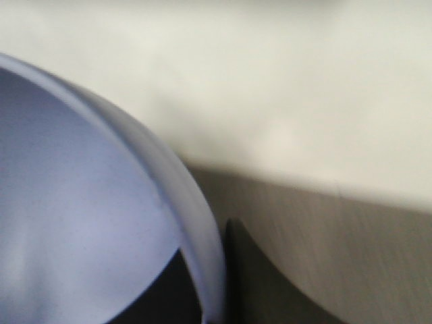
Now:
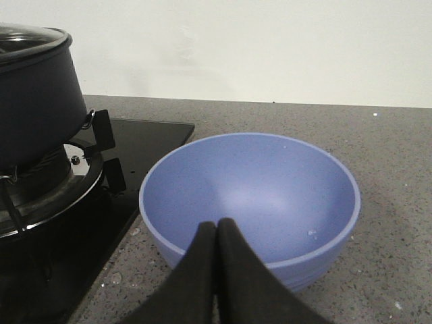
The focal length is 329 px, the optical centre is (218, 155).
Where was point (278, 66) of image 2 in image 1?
[346, 144]
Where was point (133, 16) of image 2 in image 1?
[160, 74]
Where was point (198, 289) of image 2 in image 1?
on the gripper
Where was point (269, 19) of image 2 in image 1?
[342, 96]
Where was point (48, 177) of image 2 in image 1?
out of view
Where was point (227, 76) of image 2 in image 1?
[277, 145]
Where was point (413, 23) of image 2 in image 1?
out of view
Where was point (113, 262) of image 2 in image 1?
out of view
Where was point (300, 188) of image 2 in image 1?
out of view
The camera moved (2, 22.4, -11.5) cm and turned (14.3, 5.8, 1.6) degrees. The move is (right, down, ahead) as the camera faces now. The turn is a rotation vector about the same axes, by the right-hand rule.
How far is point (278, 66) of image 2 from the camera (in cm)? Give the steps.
In image 1: (346, 144)
Lens distortion: small
Without the rotation = (346, 144) rotated by (-14.3, -5.8, -1.6) degrees = (312, 223)
Parallax in y = 223 - 66 = 157 px
Pixels from centre = 223 - 155 = 68 px
Depth = (focal length · move down - pixels from centre · move ahead) / parallax = (329 · 22.4 - 68 · (-11.5)) / 157 = (7369.6 - (-782)) / 157 = 8151.6 / 157 = 51.9 cm
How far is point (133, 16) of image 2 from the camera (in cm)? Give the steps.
In image 1: (160, 74)
Lens distortion: small
Without the rotation = (160, 74) rotated by (-14.3, -5.8, -1.6) degrees = (126, 159)
Parallax in y = 159 - 16 = 143 px
Pixels from centre = 159 - 155 = 4 px
Depth = (focal length · move down - pixels from centre · move ahead) / parallax = (329 · 22.4 - 4 · (-11.5)) / 143 = (7369.6 - (-46)) / 143 = 7415.6 / 143 = 51.9 cm
